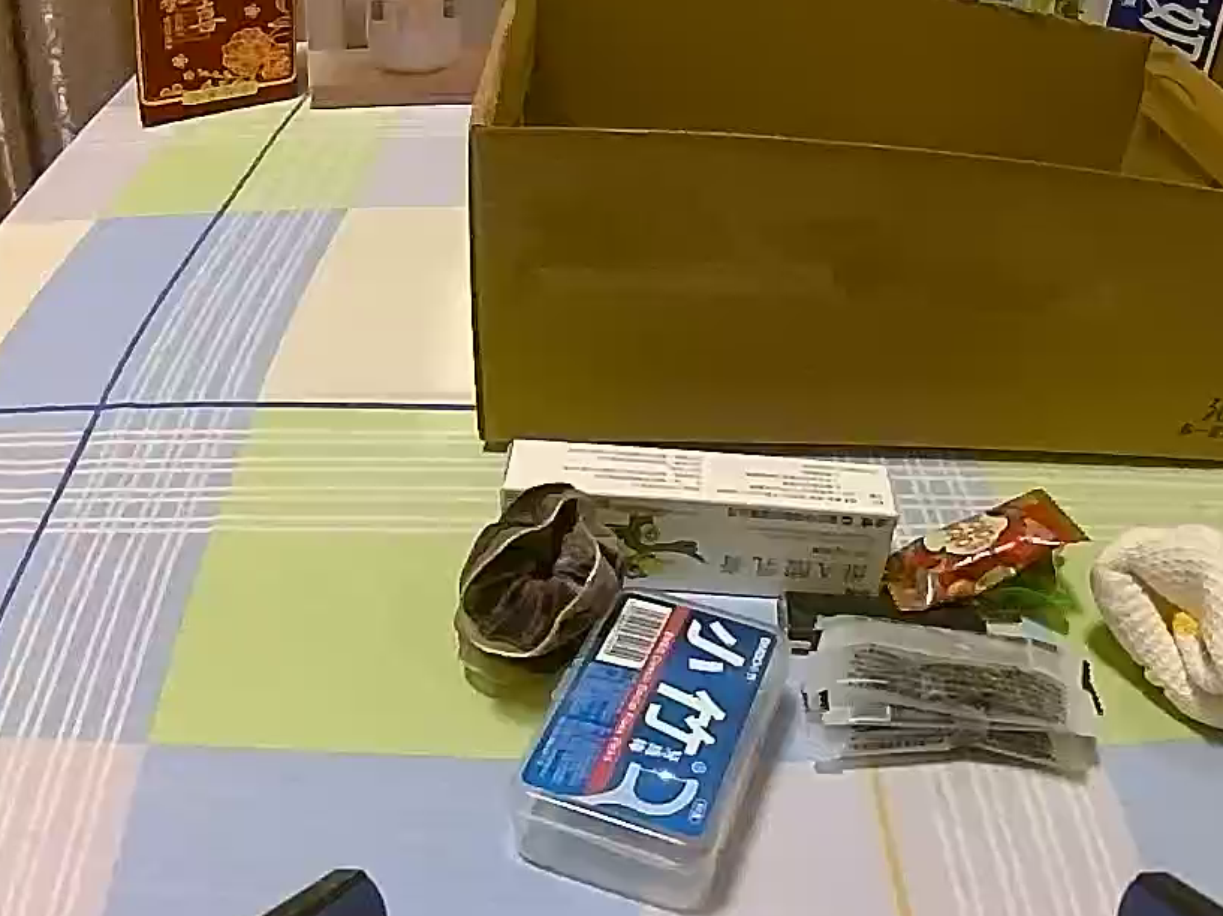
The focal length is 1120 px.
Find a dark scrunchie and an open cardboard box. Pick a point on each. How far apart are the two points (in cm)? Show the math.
Dark scrunchie: at (530, 590), depth ≈ 31.3 cm
Open cardboard box: at (871, 321), depth ≈ 39.0 cm
Difference in the image plane ≈ 14.4 cm
Depth difference = 39.0 − 31.3 = 7.7 cm
Distance = √(difference in the image plane² + depth difference²) = √(14.4² + 7.7²) = 16.3 cm
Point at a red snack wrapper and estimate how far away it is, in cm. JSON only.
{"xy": [978, 542], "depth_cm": 37.1}
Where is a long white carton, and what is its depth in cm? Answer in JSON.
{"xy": [702, 493], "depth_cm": 35.2}
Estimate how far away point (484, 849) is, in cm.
29.4
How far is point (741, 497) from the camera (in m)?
0.353
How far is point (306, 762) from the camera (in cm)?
30.5
